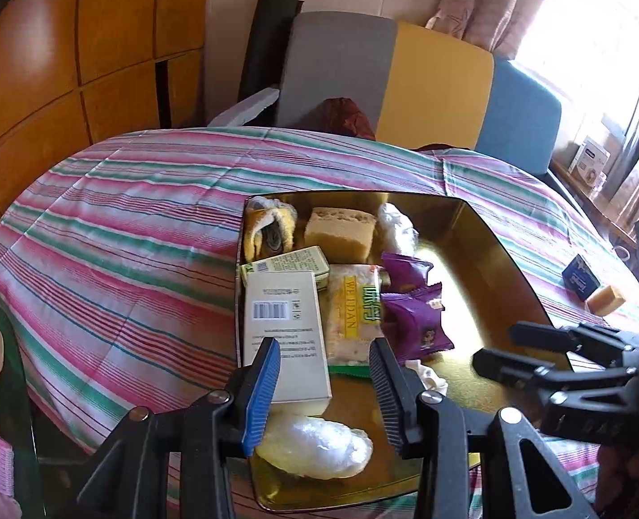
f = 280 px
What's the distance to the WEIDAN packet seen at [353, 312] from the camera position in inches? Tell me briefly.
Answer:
Roughly 8.4 in from the viewpoint.
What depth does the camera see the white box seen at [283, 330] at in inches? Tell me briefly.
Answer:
It's about 6.7 in away.
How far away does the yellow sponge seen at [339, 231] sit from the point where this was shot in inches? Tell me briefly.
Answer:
It's roughly 10.2 in from the lens.
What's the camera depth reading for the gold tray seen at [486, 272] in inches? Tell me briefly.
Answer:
11.3 in.
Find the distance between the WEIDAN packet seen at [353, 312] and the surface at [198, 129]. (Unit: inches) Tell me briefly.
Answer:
About 21.0 in.
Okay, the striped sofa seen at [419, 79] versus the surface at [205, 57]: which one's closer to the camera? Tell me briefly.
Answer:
Looks like the striped sofa seen at [419, 79].
